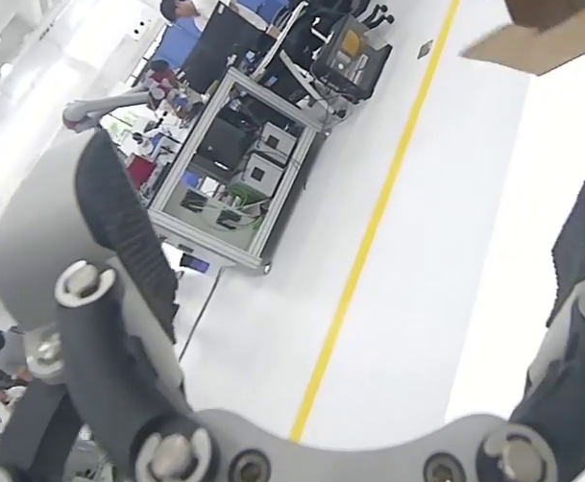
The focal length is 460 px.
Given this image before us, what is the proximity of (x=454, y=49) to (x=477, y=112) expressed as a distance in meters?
0.640

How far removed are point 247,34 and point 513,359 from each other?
3.065m

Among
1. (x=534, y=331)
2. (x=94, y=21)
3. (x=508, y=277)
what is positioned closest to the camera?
(x=534, y=331)

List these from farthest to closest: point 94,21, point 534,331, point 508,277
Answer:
point 94,21, point 508,277, point 534,331

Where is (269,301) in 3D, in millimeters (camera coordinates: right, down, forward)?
(-141, 375, 3092)

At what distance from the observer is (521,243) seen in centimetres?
60.7

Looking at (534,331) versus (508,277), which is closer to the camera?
(534,331)

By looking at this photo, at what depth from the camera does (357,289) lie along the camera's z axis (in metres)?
2.221

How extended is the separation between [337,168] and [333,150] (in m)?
0.256

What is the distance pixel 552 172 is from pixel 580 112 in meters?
0.096

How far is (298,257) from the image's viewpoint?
9.770 ft

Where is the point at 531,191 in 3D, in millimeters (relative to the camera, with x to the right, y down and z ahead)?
(342, -66, 622)

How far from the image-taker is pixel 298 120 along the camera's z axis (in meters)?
3.418

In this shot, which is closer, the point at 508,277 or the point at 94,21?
the point at 508,277

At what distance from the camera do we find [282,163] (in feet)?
10.989

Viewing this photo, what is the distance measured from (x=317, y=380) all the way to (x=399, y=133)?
1328 mm

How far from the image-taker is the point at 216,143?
3.873 metres

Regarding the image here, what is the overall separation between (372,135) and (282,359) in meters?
1.382

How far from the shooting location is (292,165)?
11.058 feet

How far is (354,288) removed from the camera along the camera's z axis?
224.9 cm

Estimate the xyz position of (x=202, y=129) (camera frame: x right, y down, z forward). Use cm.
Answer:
(-62.2, -76.3, 315.7)

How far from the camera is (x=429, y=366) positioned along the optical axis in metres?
1.637
